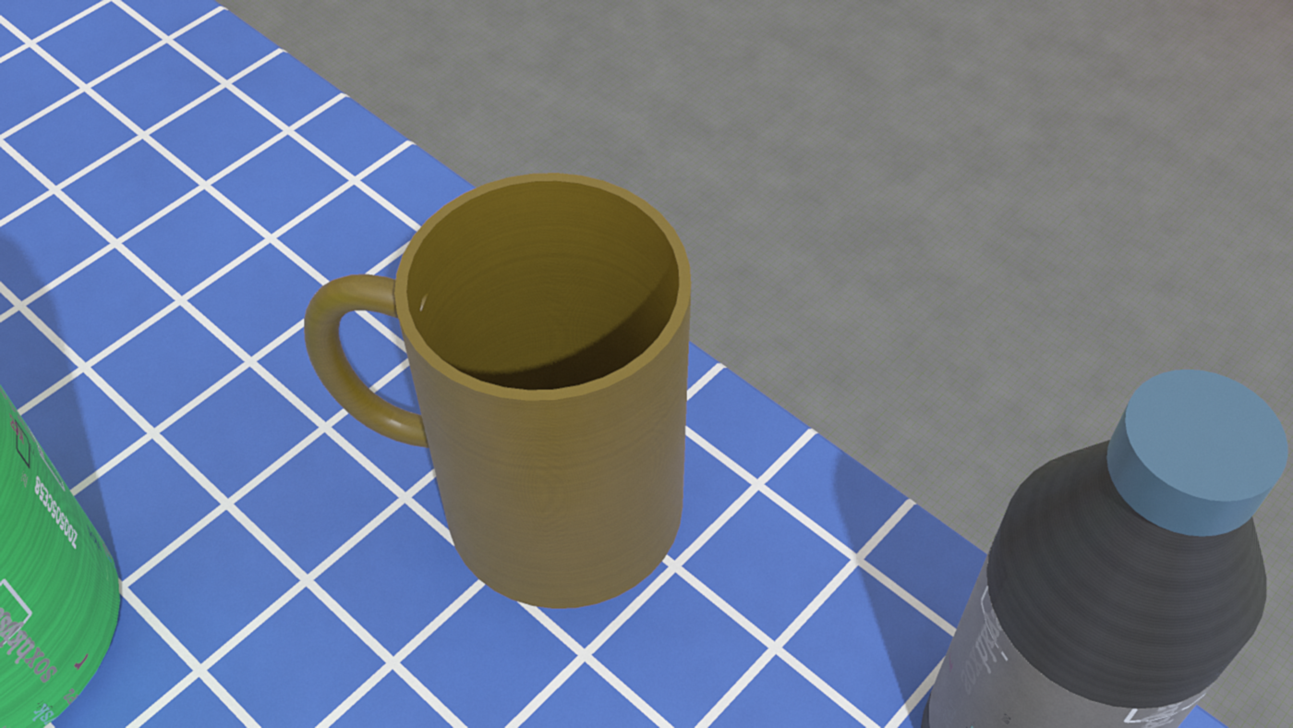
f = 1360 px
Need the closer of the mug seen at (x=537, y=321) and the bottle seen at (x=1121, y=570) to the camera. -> The bottle
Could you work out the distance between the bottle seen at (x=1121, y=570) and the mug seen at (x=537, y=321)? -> 20.0 cm
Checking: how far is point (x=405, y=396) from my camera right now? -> 45.9 cm
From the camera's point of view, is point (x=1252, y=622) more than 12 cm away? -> Yes
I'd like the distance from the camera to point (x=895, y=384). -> 160.6 cm
